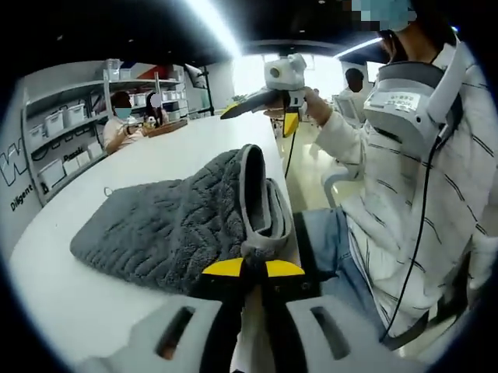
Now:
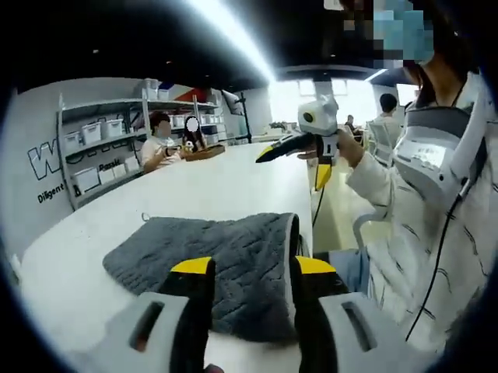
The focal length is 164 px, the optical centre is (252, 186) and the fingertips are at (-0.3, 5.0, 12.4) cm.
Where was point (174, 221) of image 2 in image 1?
[139, 188]
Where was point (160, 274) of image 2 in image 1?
[129, 241]
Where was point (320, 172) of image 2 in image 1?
[287, 121]
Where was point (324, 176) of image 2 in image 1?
[292, 123]
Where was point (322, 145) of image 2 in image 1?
[289, 99]
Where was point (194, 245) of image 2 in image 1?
[161, 204]
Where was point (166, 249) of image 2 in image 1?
[132, 214]
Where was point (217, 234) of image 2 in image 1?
[185, 189]
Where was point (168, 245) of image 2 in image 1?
[134, 210]
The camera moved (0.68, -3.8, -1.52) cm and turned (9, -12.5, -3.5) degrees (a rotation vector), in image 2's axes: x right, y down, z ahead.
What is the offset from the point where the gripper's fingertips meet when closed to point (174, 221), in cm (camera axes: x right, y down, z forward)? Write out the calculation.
In image 1: (139, 188)
Lens distortion: too large to triangulate
Depth by eye ≈ 30.8 cm
Right of the camera ≈ -16.1 cm
Down from the camera ≈ 7.3 cm
Offset = (right, down, depth) - fingertips = (-16.1, 7.3, 30.8) - (-0.3, 5.0, 12.4) = (-15.8, 2.3, 18.4) cm
If I closed now, would that point be between the fingertips? no
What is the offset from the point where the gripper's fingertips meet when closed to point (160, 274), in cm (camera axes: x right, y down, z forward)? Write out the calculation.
In image 1: (129, 241)
Lens distortion: too large to triangulate
Depth by eye ≈ 18.2 cm
Right of the camera ≈ -13.0 cm
Down from the camera ≈ 12.6 cm
Offset = (right, down, depth) - fingertips = (-13.0, 12.6, 18.2) - (-0.3, 5.0, 12.4) = (-12.7, 7.6, 5.8) cm
If I closed now, would that point be between the fingertips? no
